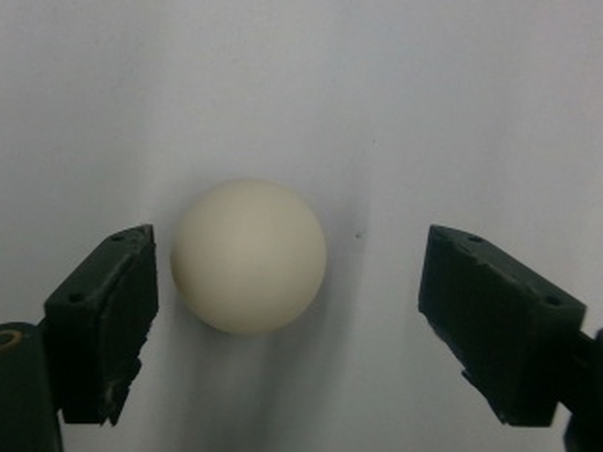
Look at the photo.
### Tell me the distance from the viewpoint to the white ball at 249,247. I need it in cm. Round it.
9 centimetres

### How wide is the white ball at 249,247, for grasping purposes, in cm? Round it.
4 centimetres

